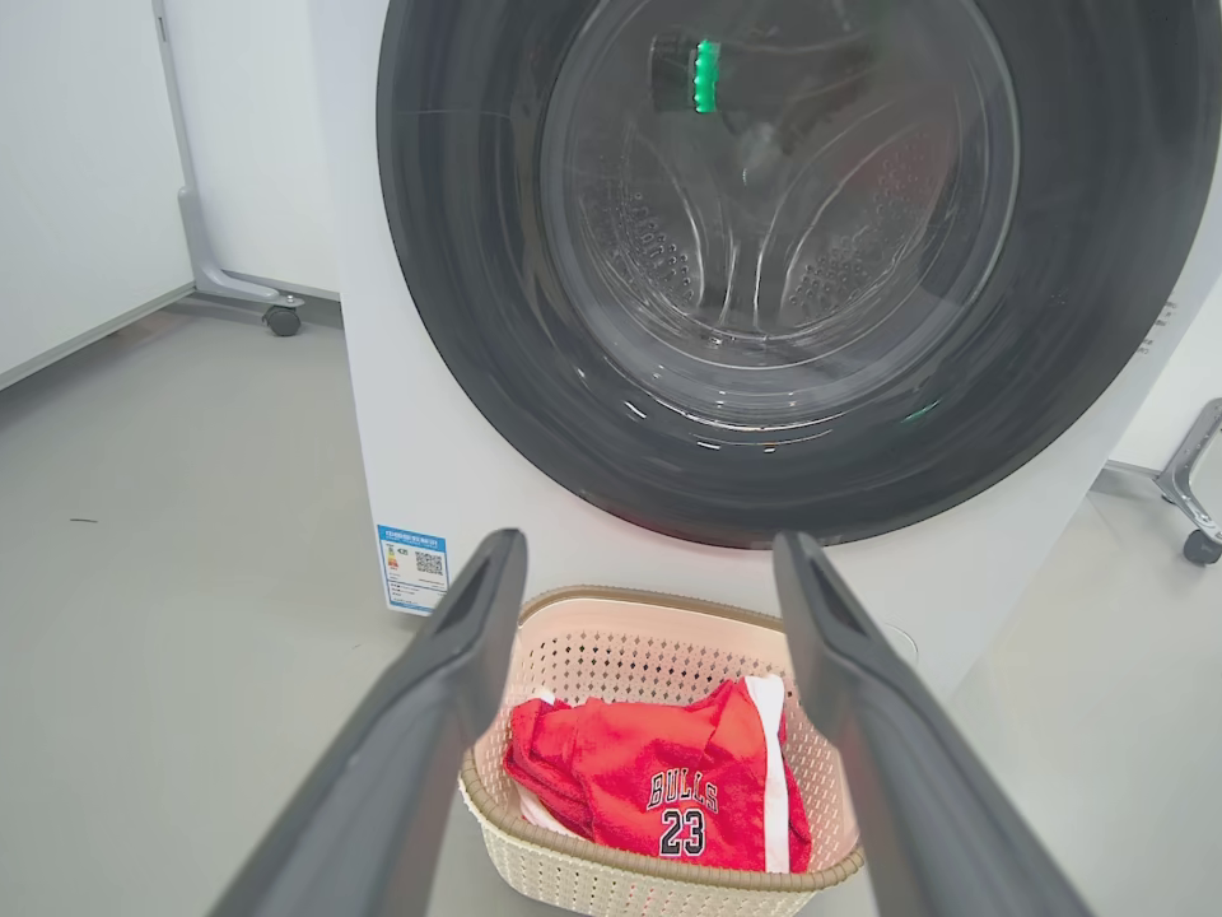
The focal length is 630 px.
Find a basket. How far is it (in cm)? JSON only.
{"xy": [618, 645], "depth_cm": 52.7}
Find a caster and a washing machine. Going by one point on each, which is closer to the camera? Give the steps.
Caster: pixel (1200, 549), depth: about 91.2 cm
Washing machine: pixel (765, 240), depth: about 42.8 cm
Depths: 42.8 < 91.2
Answer: washing machine
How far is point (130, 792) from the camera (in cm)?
40.7
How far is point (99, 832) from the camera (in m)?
0.38
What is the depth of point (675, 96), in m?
0.39
